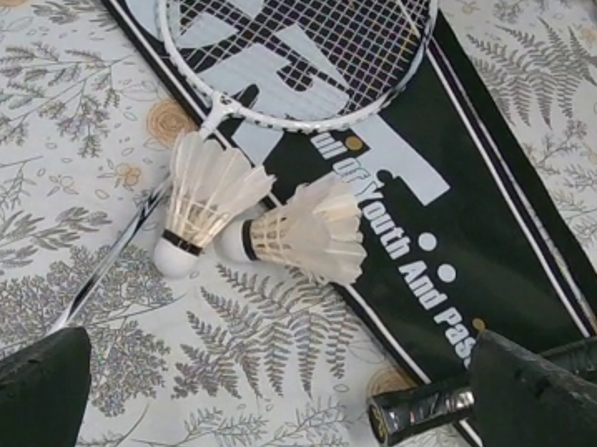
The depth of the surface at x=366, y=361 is 404 millimetres.
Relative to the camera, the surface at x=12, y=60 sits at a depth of 450 millimetres.
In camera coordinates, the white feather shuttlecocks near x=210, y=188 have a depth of 379 millimetres.
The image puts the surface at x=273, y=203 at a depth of 427 millimetres.
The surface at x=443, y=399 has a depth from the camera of 360 millimetres.
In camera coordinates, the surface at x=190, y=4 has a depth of 482 millimetres.
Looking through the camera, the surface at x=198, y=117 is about 447 millimetres away.
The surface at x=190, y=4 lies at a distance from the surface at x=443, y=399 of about 328 millimetres.
